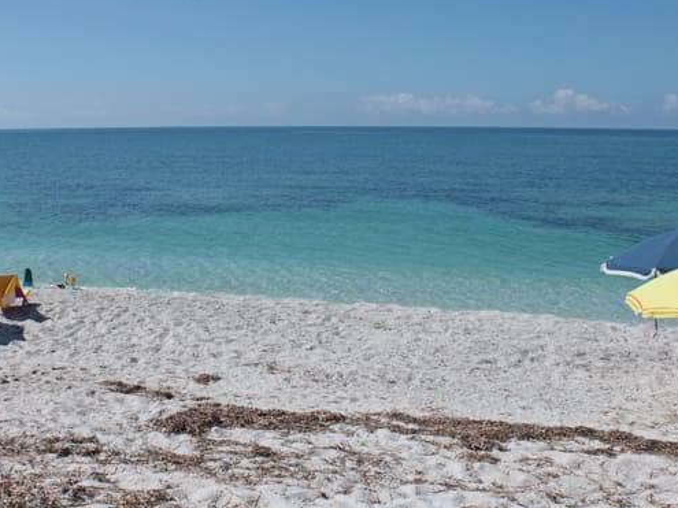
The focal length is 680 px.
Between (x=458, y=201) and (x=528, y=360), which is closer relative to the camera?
(x=528, y=360)

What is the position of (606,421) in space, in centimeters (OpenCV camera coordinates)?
(323, 203, 854)

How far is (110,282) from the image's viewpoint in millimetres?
18582

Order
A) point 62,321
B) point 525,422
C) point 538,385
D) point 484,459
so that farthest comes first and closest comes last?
point 62,321 → point 538,385 → point 525,422 → point 484,459

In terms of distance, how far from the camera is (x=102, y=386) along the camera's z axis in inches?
336

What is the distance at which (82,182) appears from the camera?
47.4 meters

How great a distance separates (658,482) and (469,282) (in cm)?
1337

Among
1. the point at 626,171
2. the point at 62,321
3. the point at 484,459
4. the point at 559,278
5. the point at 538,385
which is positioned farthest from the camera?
the point at 626,171

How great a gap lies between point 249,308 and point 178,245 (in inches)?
408

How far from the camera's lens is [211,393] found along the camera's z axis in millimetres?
8771

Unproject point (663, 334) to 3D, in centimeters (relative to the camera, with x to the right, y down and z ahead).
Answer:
(613, 153, 1335)

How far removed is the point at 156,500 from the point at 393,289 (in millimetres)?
13751

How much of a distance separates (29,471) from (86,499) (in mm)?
768

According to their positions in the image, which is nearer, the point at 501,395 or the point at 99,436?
the point at 99,436

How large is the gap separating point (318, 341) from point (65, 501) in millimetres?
7604

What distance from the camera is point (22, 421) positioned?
6.88 m

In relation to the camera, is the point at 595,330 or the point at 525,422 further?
the point at 595,330

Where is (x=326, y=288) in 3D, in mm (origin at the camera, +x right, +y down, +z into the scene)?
(-341, 908, 18130)

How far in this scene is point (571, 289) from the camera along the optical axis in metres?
18.3

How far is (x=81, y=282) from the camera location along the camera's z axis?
18.5 m

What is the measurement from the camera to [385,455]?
20.5ft

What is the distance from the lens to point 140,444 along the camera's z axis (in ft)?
20.2

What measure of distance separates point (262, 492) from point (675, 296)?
5562 mm
